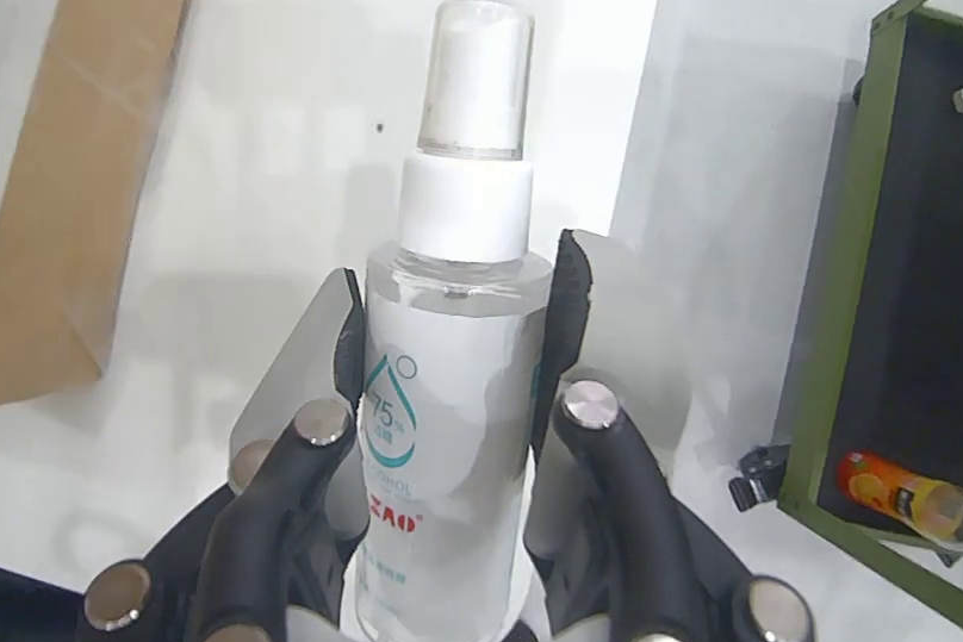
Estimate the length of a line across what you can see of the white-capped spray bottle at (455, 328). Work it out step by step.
Physical size ≈ 3.5 cm
Edge pixels: (365, 317), (542, 339)
Size in pixels = √((542 − 365)² + (339 − 317)²) = 178 px
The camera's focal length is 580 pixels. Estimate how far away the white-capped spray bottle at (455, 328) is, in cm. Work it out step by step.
Depth = focal length × physical size ÷ size in pixels = 580 × 3.5 ÷ 178 = 11.4 cm
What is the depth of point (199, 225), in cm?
23.4
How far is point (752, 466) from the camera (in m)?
0.740
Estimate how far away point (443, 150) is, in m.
0.109
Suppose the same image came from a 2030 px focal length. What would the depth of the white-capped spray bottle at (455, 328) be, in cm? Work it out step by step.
Depth = focal length × physical size ÷ size in pixels = 2030 × 3.5 ÷ 178 = 39.9 cm
